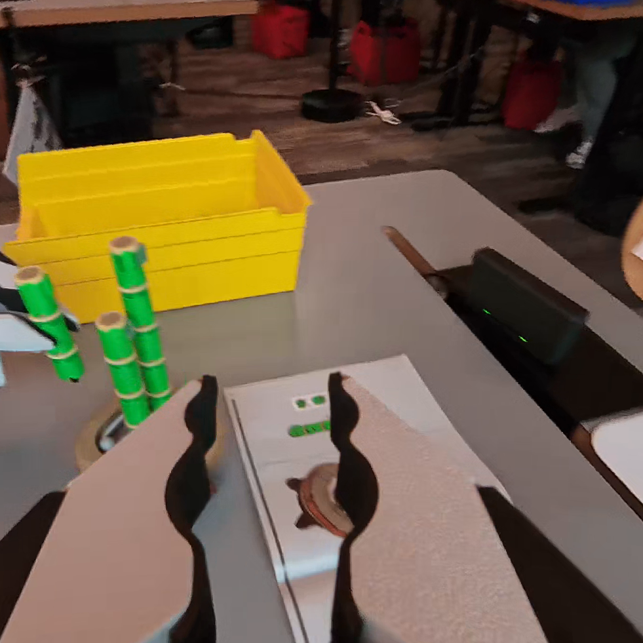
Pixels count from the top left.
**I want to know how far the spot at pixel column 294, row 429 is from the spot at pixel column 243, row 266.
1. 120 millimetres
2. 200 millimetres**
2

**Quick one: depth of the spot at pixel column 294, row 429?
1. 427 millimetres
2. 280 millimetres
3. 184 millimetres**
1

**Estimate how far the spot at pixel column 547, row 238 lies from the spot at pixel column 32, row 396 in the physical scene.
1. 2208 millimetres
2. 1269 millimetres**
1

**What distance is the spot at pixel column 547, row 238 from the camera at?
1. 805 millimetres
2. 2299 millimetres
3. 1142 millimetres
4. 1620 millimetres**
2

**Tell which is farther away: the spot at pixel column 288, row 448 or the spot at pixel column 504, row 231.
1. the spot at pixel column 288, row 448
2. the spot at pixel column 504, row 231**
2

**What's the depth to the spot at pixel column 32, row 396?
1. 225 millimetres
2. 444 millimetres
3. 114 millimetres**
2

